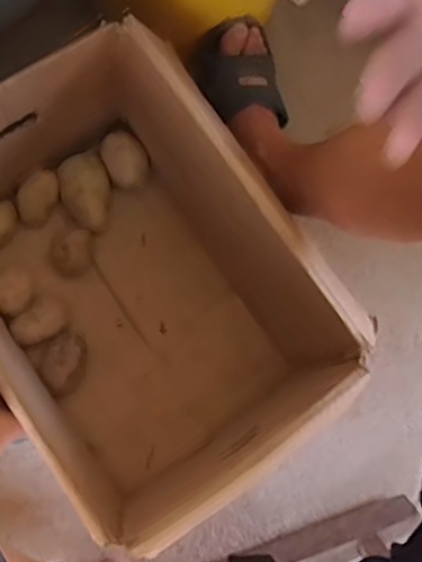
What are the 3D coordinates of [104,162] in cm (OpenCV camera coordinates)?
(-13.3, -14.4, 78.3)

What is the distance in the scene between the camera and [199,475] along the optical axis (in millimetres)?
770

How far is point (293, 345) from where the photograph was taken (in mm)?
791

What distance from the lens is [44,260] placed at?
77.7cm

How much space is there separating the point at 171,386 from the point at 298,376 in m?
0.152

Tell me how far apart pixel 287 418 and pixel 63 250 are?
1.093 feet

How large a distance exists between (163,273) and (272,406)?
0.208 metres

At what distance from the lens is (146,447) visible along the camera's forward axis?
2.483ft

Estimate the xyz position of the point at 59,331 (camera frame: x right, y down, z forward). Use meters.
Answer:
(-0.178, 0.059, 0.740)

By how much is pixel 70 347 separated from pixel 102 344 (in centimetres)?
5.1

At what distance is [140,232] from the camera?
81.4 cm

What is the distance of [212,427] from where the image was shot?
0.781m

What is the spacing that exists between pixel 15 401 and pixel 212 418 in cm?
30.5

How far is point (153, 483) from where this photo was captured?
0.750 meters

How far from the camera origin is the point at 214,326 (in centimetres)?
80.0

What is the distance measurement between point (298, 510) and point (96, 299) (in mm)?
348

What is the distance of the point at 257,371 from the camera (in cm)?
79.4

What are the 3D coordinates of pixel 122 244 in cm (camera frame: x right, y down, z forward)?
(-11.4, -4.5, 81.0)
